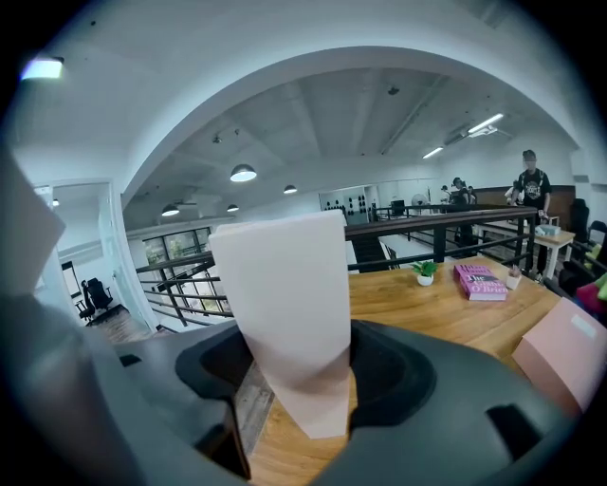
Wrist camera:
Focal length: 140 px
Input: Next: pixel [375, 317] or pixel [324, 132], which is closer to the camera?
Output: Pixel [375, 317].
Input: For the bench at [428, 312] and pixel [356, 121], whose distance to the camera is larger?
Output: Pixel [356, 121].
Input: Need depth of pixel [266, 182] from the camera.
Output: 6.12 m.
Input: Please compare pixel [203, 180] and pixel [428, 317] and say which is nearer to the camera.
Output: Pixel [428, 317].
